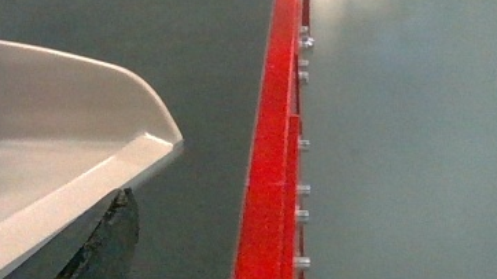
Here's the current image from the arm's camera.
> Need depth of the tray at x=24, y=154 from the camera. Measure in millimeters. Spell it out.
two hundred fifty-four millimetres
> The tray at x=24, y=154: left or right of the hand?
left
